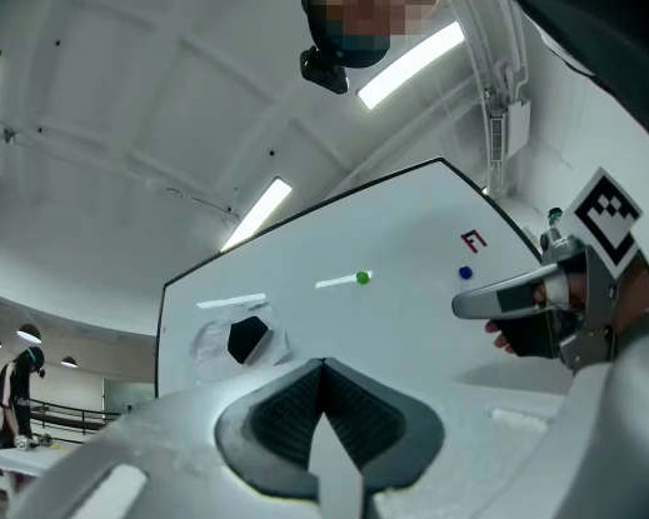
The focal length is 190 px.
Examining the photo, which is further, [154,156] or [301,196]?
[301,196]

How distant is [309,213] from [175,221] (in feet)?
9.31

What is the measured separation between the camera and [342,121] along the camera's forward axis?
2.05m

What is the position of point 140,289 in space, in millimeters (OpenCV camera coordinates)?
(-2846, 469, 2178)

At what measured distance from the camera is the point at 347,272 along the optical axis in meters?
0.46

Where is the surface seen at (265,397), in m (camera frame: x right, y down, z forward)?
(-0.022, 0.054, 0.062)

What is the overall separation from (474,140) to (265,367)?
411.1 centimetres

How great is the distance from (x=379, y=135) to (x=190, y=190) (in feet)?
8.92

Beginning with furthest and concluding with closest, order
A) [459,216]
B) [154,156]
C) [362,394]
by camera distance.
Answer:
[154,156]
[459,216]
[362,394]

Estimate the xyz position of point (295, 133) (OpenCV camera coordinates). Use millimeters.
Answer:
(-343, -1566, 2058)

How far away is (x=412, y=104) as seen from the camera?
1.94 meters

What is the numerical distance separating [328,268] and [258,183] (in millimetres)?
2438

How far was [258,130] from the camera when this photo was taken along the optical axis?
191.4 centimetres

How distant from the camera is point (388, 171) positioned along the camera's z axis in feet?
7.79

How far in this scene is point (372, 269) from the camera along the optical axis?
1.449ft

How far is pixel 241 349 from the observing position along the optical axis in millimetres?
394

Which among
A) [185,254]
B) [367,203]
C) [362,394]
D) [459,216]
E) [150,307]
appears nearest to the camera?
[362,394]

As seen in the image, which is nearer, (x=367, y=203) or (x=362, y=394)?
(x=362, y=394)

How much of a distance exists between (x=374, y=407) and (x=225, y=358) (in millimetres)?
487

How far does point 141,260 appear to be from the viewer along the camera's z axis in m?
2.25

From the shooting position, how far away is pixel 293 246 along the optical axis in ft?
1.79

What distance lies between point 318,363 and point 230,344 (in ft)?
1.29

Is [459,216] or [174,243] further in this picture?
[174,243]
